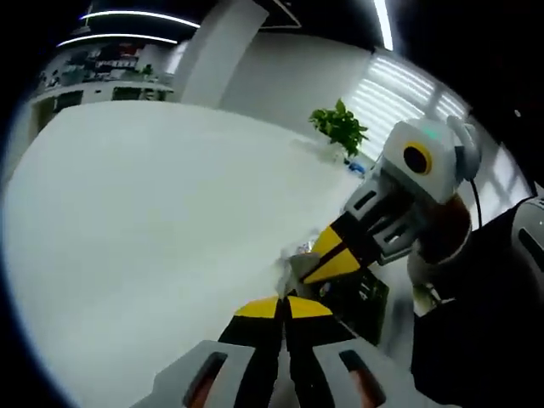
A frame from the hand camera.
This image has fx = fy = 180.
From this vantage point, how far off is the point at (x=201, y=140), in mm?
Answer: 381 mm.
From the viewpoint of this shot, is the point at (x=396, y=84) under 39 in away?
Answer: No.
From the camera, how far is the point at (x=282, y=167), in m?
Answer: 0.473 m.
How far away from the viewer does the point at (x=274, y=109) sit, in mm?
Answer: 2611 mm.
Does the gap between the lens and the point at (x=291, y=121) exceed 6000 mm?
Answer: No.
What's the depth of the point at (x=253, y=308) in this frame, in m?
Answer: 0.088 m.
